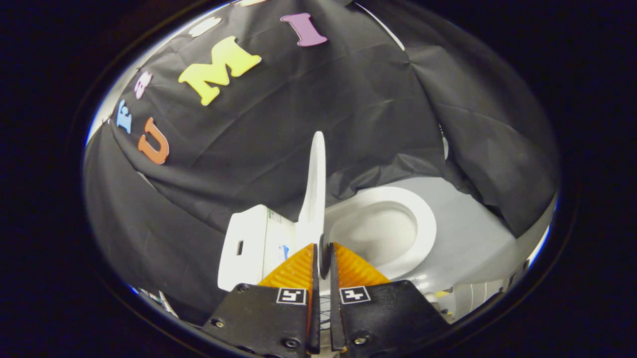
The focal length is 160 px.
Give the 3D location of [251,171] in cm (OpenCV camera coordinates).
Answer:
(-46.1, -7.5, 96.2)

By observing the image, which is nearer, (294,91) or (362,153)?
(294,91)

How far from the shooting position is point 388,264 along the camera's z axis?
0.35m

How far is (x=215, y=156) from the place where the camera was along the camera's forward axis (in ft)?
2.67

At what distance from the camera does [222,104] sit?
2.019 ft

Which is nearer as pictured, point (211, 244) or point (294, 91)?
point (294, 91)

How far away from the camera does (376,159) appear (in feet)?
3.57

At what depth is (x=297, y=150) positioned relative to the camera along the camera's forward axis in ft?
3.11

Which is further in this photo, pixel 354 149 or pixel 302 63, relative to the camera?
pixel 354 149

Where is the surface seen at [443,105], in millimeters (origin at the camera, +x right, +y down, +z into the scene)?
(576, -418, 507)

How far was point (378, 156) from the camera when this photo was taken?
106.2cm

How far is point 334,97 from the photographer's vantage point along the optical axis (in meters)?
0.76

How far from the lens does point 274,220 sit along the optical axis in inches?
21.67

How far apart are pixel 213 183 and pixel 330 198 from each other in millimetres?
940

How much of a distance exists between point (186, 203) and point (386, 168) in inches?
62.03

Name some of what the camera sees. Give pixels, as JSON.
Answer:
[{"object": "grey floor", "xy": [473, 238]}, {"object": "open bowl", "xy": [378, 234]}]

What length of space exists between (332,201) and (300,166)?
507 mm

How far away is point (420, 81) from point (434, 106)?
173 millimetres
